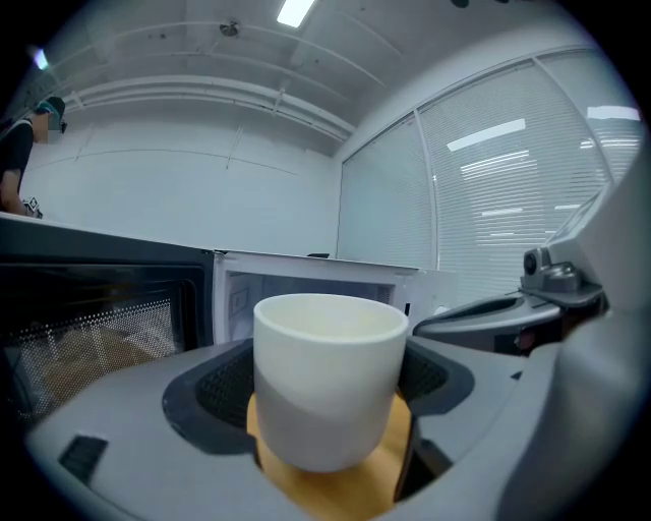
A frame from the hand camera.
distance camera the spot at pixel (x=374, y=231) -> Roughly 137.5 centimeters
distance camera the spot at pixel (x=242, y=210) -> Roughly 161.5 centimeters
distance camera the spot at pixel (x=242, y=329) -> Roughly 33.5 centimeters
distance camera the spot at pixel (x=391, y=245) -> Roughly 119.3 centimeters
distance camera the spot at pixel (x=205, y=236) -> Roughly 142.3 centimeters
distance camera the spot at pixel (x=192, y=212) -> Roughly 134.6 centimeters
